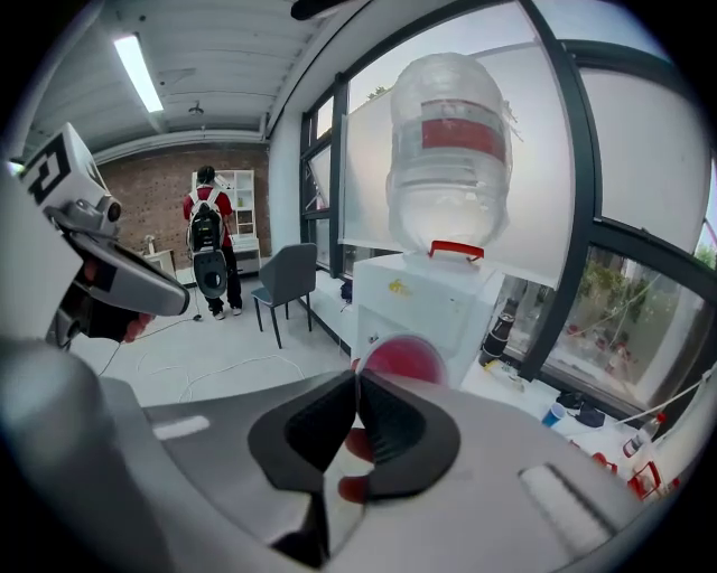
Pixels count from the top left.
Which has the lower depth value, the cup at (404, 359) or the grey chair at (285, 280)? Tell me briefly.
The cup is nearer the lens.
Which has the lower depth value, pixel (486, 368) or pixel (356, 385)? Tell me briefly.
Pixel (356, 385) is nearer the lens.
Which has the lower depth value, pixel (375, 193) or pixel (285, 257)? Tell me briefly.
Pixel (285, 257) is nearer the lens.
Which has the lower depth value, pixel (261, 224) or pixel (221, 306)? Tell me briefly.
Pixel (221, 306) is nearer the lens.
How far back from the lens is pixel (441, 179)? A rough figure will do. Tell me briefly.
Roughly 0.24 m from the viewpoint.
In the actual world, the cup at (404, 359) is how far from the grey chair at (285, 280)? A rough figure will do. Tell me briefly.
Roughly 1.05 m.
Can you measure pixel (375, 193) to pixel (486, 368)? A rough figure will do. Tell me briefly.
The distance is about 1.28 m.
